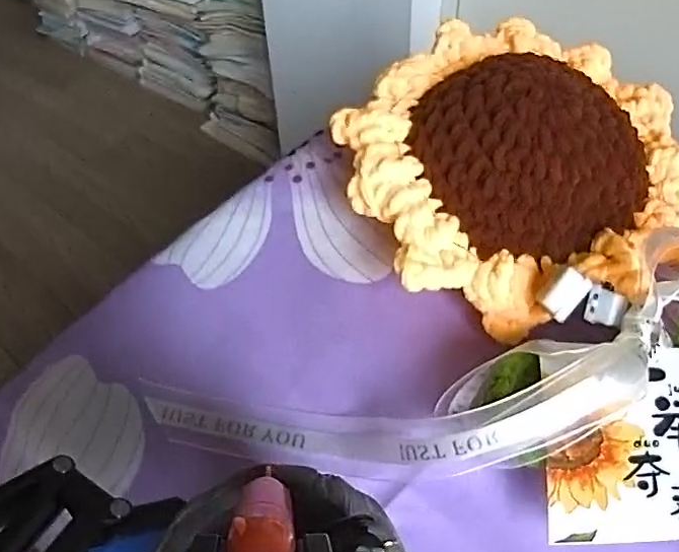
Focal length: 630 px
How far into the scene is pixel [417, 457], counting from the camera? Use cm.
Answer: approx. 25.1 centimeters
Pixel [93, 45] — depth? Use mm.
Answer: approx. 1370 millimeters
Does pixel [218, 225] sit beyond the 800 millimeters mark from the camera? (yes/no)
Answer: no
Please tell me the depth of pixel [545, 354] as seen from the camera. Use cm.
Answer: approx. 26.0 centimeters
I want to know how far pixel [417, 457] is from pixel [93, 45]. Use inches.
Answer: approx. 56.3 inches
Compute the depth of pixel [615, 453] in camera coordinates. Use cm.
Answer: approx. 24.6 centimeters
